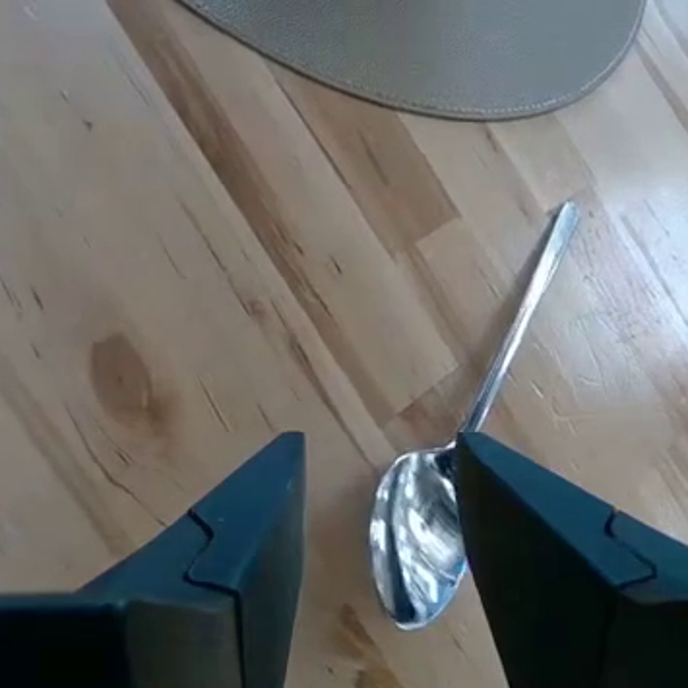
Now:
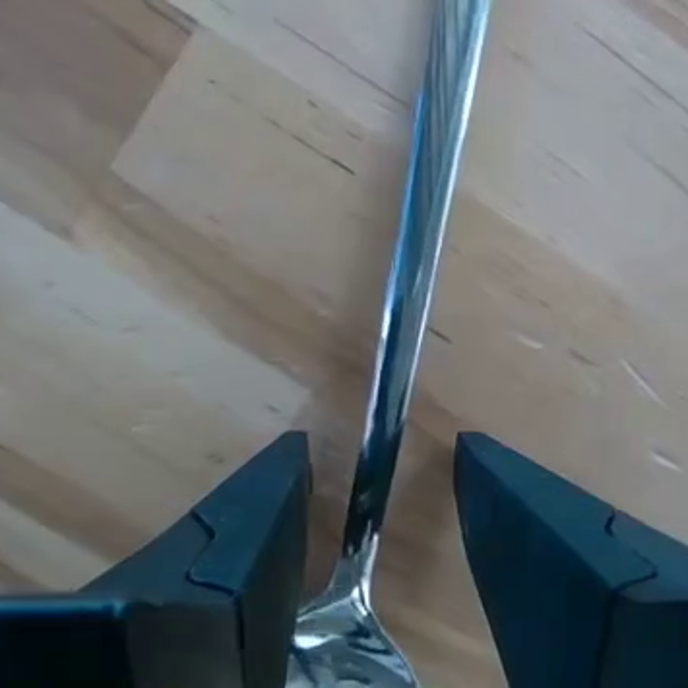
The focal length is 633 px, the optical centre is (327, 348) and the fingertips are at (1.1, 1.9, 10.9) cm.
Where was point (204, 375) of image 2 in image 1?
[423, 336]
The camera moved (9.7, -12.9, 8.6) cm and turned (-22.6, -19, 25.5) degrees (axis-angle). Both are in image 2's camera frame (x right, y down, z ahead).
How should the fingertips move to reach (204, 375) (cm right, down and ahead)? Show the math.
Same point in image 1: (423, 336)
Lens distortion: small
Corrected for the turn = (423, 336) rotated by (22.6, 19, -25.5) degrees = (595, -47)
Disparity in y = -47 − 375 = -422 px
Pixels from centre = -47 − 348 = -395 px
Depth = (focal length × move down − pixels from centre × move ahead) / disparity = (633 × (-12.9) − (-395) × 8.6) / (-422) = (-8165.7 − (-3397)) / (-422) = -4768.7 / (-422) = 11.3 cm
Right of the camera = (x − centre x) × depth / focal length = (204 − 327) × 11.3 / 633 = -2.2 cm
Down from the camera = (y − centre y) × depth / focal length = (375 − 348) × 11.3 / 633 = 0.5 cm
Offset = (right, down, depth) − fingertips = (-2.2, 0.5, 11.3) − (1.1, 1.9, 10.9) = (-3.3, -1.4, 0.4) cm
Between the fingers? maybe
